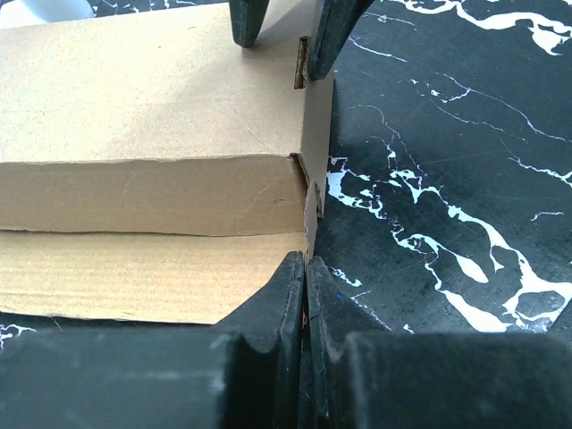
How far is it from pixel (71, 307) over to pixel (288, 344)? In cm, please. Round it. approximately 15 cm
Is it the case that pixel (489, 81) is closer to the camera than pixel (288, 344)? no
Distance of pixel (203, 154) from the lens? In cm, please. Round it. approximately 14 cm
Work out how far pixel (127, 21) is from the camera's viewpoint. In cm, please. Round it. approximately 19 cm
